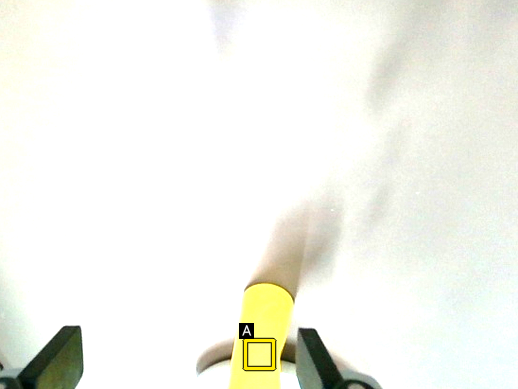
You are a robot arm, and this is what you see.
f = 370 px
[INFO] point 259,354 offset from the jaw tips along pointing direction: 0.10m
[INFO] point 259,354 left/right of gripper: Right
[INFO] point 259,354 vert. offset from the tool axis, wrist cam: 0.06m down
